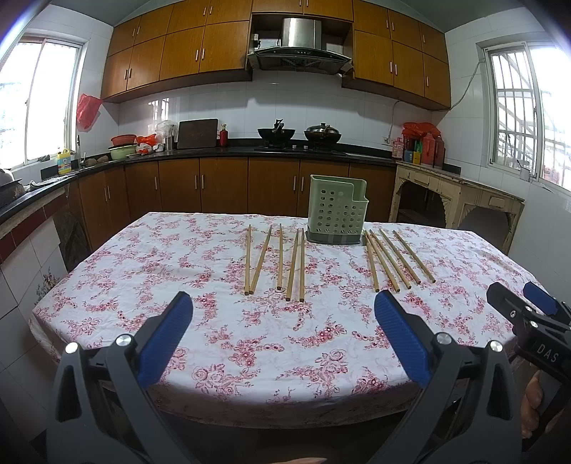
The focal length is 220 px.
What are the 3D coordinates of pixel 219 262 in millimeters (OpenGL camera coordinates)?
(-118, -54, -384)

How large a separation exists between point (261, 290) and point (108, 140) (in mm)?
2631

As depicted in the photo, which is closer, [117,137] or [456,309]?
[456,309]

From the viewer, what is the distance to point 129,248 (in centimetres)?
39.5

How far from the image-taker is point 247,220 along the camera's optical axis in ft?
1.947

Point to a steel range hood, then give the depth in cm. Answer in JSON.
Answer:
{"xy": [299, 46], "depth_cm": 123.3}

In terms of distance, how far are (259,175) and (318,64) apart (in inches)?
45.17

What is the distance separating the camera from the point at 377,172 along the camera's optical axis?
155.8 centimetres

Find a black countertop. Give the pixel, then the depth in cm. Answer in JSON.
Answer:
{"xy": [200, 152], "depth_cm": 154.7}

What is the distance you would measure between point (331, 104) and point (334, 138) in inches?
19.84

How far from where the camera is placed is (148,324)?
7.7 centimetres

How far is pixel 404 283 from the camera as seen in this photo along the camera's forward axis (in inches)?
13.65

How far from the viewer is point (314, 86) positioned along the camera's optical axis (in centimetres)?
176.2

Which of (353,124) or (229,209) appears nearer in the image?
(229,209)

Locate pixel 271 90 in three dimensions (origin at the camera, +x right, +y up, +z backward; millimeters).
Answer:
(-125, 1357, -1777)

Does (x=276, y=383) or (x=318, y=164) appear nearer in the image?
(x=276, y=383)

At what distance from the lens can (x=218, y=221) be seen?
22.54 inches

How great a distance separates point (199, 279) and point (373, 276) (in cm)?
30.2

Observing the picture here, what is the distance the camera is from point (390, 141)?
1.966m
